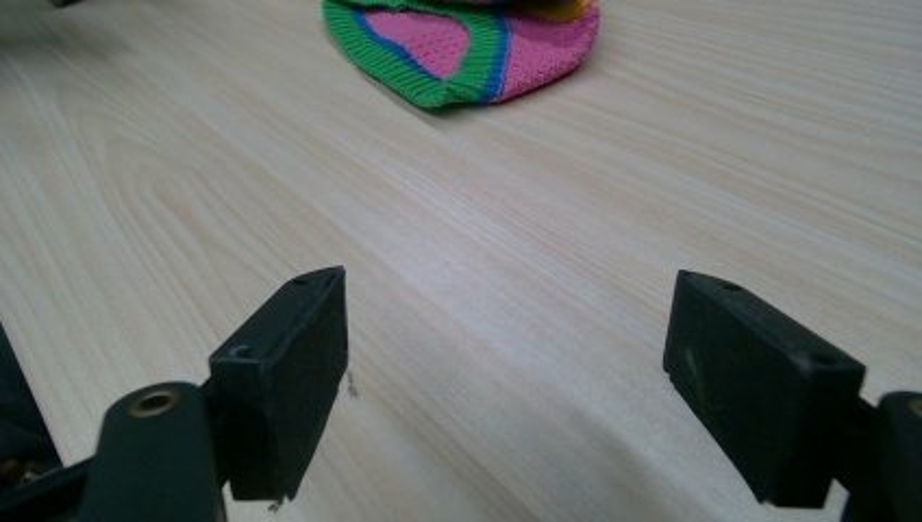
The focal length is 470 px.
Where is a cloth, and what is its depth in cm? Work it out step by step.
Position in the image: (468, 38)
Edge pixels: (346, 55), (586, 55)
Span in pixels = 586 - 346 = 240 px
Actual span ≈ 12.6 cm
Distance = focal length * actual span / span in pixels = 470 * 12.6 / 240 = 24.7 cm
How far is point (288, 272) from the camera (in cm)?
16.7
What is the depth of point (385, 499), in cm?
11.8
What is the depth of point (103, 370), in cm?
15.0
